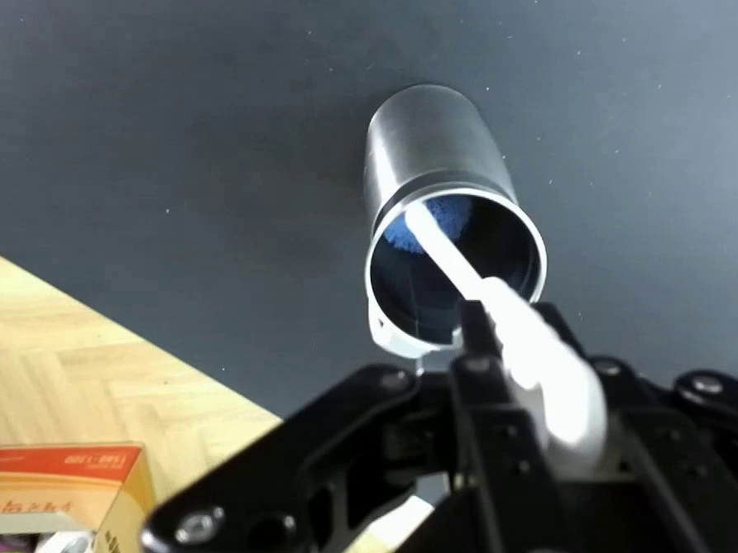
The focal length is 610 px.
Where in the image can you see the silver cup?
(433,134)

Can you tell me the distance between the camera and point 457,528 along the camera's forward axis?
0.280 feet

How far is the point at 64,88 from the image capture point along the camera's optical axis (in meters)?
0.477

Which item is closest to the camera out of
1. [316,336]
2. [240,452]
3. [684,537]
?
[684,537]

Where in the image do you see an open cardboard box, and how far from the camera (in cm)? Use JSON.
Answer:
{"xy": [50, 487], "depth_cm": 150.2}

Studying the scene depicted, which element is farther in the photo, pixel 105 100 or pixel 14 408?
pixel 14 408

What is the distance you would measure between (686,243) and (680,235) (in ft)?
0.034

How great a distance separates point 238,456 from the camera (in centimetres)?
9.9

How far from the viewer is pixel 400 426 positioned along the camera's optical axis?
0.379 ft

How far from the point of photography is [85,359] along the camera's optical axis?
1.510m

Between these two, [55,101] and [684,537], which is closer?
[684,537]

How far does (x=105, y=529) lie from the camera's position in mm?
1435

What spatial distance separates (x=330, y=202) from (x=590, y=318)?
0.266m

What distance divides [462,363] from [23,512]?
5.032ft

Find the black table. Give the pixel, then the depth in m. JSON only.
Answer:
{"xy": [181, 139], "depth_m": 0.493}

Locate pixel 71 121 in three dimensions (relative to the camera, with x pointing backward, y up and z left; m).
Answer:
(-0.489, 0.122, 0.233)

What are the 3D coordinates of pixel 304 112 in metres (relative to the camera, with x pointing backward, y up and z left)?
(-0.480, 0.130, 0.051)

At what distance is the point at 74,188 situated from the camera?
1.686 feet

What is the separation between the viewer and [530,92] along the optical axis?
46.8 centimetres

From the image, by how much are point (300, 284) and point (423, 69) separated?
0.704 feet
